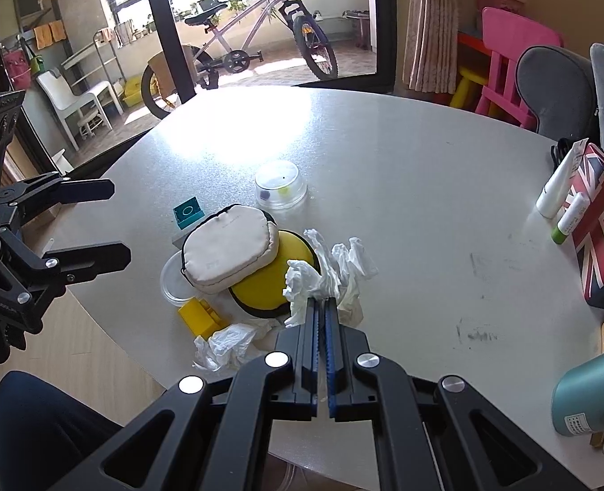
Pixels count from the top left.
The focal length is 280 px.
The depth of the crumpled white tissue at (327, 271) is 0.129 m.
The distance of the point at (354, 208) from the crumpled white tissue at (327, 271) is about 0.167 m.
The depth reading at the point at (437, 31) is 0.838 m.
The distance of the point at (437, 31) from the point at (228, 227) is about 1.306 m.
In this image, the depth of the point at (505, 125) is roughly 0.350 m.
